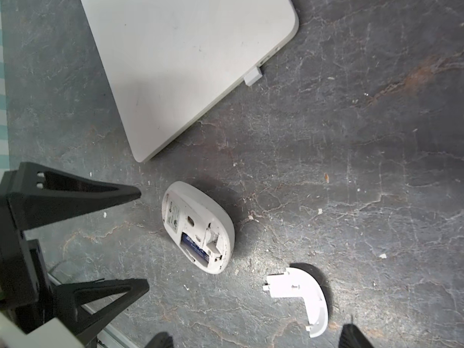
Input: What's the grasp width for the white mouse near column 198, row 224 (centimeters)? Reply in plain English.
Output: 5.7 centimeters wide.
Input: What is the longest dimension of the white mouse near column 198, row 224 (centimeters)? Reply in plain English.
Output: It's about 9.1 centimeters long.
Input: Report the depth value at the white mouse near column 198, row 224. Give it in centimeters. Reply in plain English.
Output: Maybe 23.8 centimeters.
